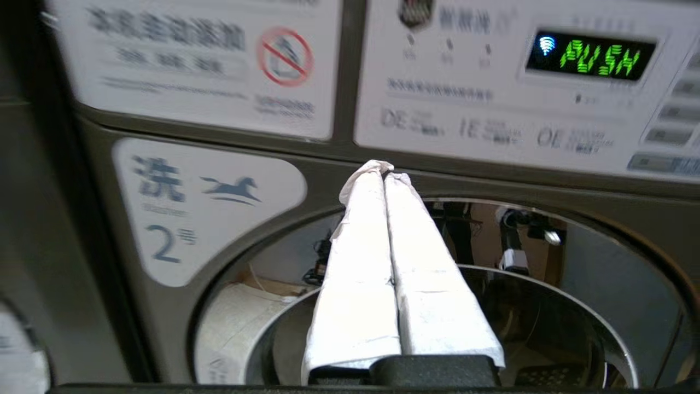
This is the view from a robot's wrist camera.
For this image, determine the depth of the display at pixel (596, 55). (in centimeters) Digits only.
20.8
Depth to point (293, 236), please. (in centimeters) Digits only.
30.6
dist point (322, 200) to point (293, 236) (centimeters)? Digits only.
4.6
Does point (151, 133) lie beyond 50cm of the camera?
no
I want to know how far point (286, 238) is from the camera. (in centimeters) Digits only.
30.7
Which has the lower depth value, point (286, 250) or point (212, 54)?
point (212, 54)
